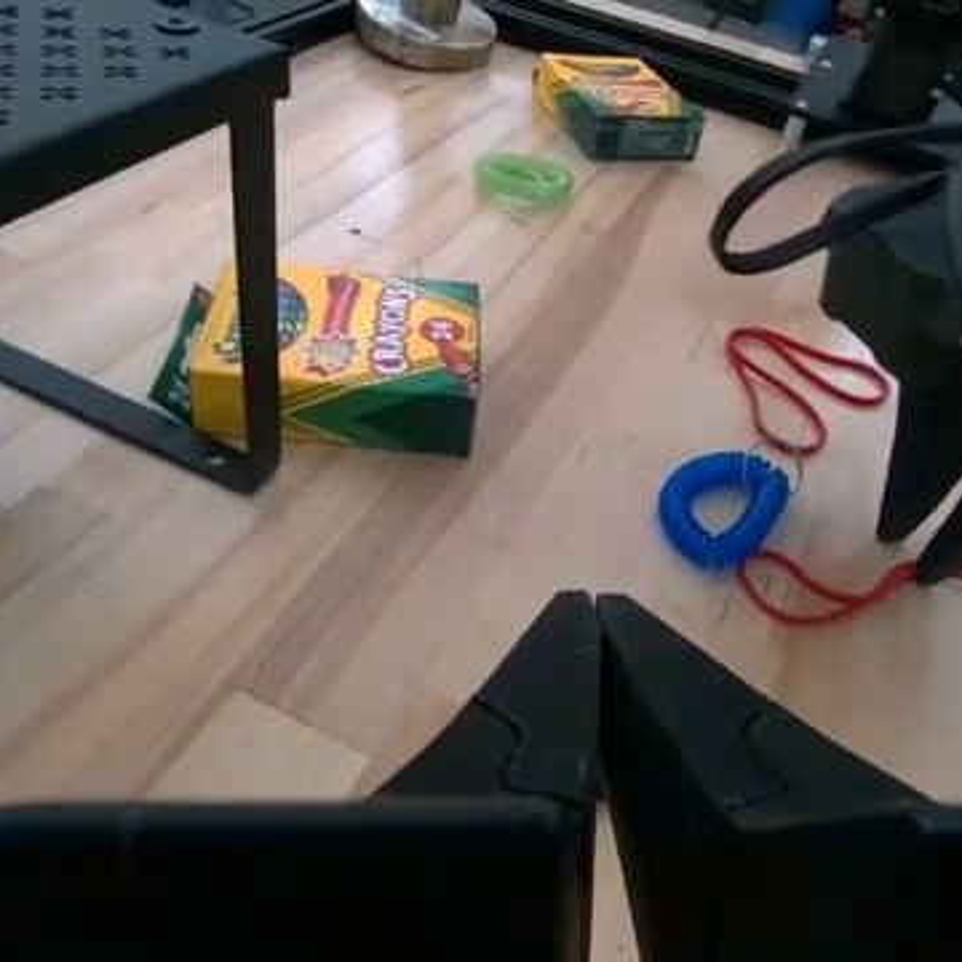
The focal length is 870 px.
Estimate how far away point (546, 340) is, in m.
0.37
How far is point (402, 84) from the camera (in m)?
0.55
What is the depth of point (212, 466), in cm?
28.3
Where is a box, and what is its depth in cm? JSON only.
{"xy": [626, 118], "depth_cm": 50.2}
